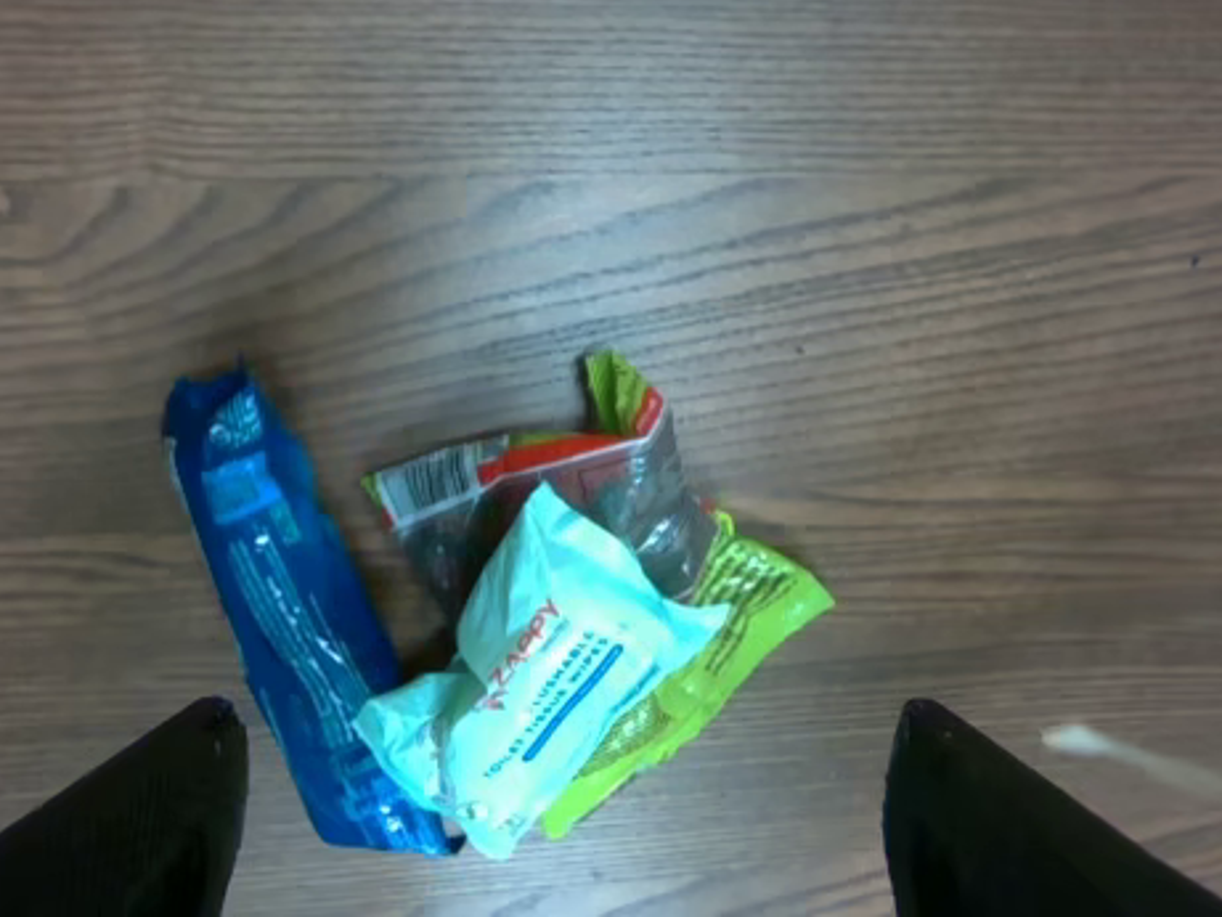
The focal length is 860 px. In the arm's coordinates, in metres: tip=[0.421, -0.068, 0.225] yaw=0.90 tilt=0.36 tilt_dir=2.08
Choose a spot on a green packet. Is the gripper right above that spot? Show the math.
Green packet: pixel (449, 496)
Spot straight below the gripper: (467, 468)
Offset right in the picture ≈ -0.006 m
Offset up in the picture ≈ -0.010 m
Picture right, in the arm's axes = (cos(yaw), sin(yaw)) = (cos(0.90), sin(0.90)) = (0.622, 0.783)
Picture up, in the arm's axes = (-sin(yaw), cos(yaw)) = (-0.783, 0.622)
Move = offset right · picture right + offset up · picture up = -0.006 · (0.622, 0.783) + (-0.010) · (-0.783, 0.622) = (0.004, -0.011) m
Target = tip + move = (0.421, -0.068) + (0.004, -0.011) = (0.425, -0.079) m
Length of the move = √(0.004² + (-0.011)²) = 0.012 m
Lined up (within 0.02 m)? 0.012 < 0.02, so yes
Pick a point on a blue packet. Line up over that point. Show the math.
Blue packet: pixel (319, 655)
Spot straight below the gripper: (467, 468)
Offset right in the picture ≈ -0.050 m
Offset up in the picture ≈ -0.063 m
Picture right, in the arm's axes = (cos(yaw), sin(yaw)) = (cos(0.90), sin(0.90)) = (0.622, 0.783)
Picture up, in the arm's axes = (-sin(yaw), cos(yaw)) = (-0.783, 0.622)
Move = offset right · picture right + offset up · picture up = -0.050 · (0.622, 0.783) + (-0.063) · (-0.783, 0.622) = (0.018, -0.078) m
Target = tip + move = (0.421, -0.068) + (0.018, -0.078) = (0.439, -0.146) m
Length of the move = √(0.018² + (-0.078)²) = 0.080 m
Already lined up (within 0.02 m)? 0.080 ≥ 0.02, so no
